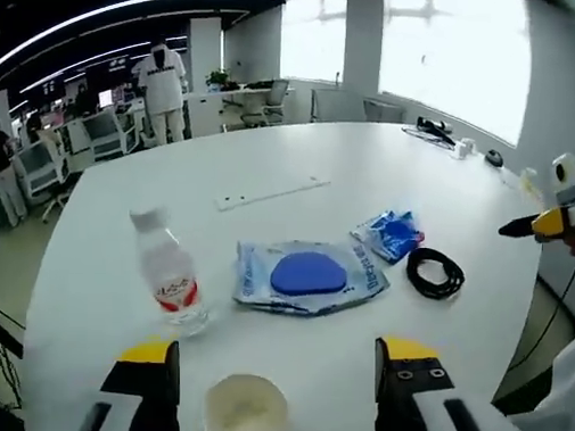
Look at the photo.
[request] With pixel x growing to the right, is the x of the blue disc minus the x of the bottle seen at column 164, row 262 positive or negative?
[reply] positive
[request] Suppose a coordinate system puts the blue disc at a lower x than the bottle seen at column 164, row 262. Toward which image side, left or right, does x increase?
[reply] left
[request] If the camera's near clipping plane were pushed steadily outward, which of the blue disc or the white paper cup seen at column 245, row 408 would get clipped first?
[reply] the white paper cup
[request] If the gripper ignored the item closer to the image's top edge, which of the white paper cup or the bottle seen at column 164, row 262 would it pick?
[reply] the white paper cup
